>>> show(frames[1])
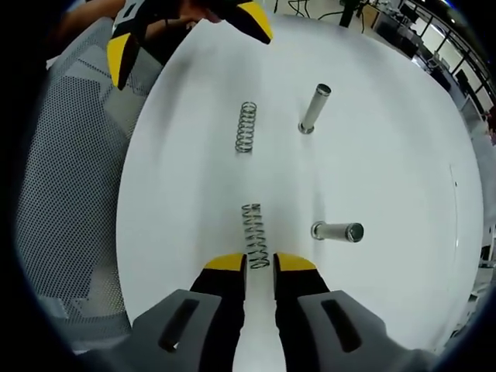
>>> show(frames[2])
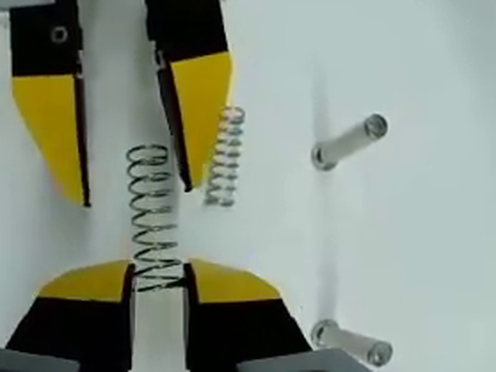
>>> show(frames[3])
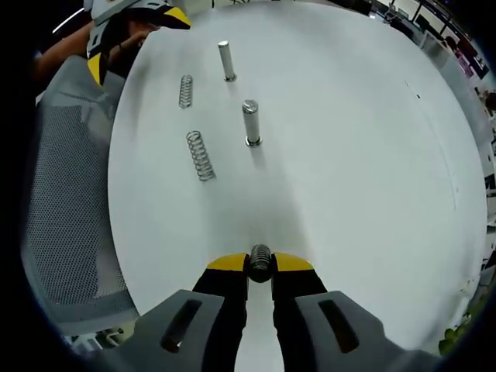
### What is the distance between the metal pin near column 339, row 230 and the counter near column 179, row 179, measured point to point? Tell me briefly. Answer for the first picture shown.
Somewhere around 0.137 m.

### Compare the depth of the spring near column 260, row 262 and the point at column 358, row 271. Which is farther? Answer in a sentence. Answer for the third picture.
That's the point at column 358, row 271.

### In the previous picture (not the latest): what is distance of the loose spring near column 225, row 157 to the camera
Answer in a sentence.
It's 0.199 m away.

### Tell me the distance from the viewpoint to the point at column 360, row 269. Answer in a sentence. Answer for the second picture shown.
It's roughly 0.213 m from the lens.

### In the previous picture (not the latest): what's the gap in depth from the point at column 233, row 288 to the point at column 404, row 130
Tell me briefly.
Close to 0.142 m.

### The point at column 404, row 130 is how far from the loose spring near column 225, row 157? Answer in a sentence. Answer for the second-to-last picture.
They're about 0.127 m apart.

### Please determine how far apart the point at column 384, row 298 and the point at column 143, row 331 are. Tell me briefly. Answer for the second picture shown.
Around 0.139 m.

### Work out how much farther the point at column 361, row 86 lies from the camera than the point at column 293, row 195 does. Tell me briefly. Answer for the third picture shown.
Estimated 0.028 m.

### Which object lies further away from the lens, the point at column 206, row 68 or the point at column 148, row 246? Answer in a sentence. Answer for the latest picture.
The point at column 206, row 68 is further.

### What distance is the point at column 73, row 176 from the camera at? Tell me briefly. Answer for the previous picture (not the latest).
0.113 m.

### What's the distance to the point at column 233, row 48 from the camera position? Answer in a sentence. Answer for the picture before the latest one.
I'd say 0.216 m.

